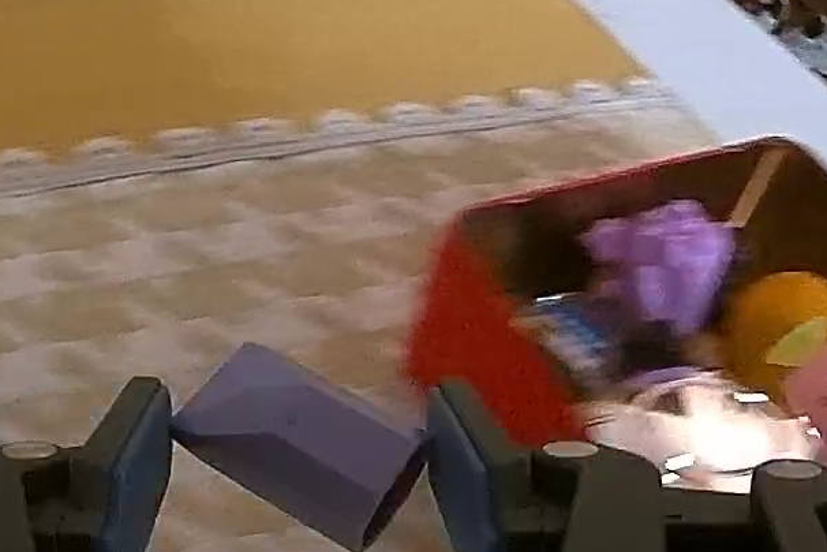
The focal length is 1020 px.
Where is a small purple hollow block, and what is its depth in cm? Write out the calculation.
Pixel: (266, 421)
Edges: (202, 387), (403, 500)
Span in pixels = sqrt((403 - 202)^2 + (500 - 387)^2) = 231 px
Physical span: about 3.4 cm
Distance = focal length * physical span / span in pixels = 1020 * 3.4 / 231 = 15.0 cm
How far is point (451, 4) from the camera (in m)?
0.541
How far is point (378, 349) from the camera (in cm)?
35.2
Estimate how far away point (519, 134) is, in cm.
46.0
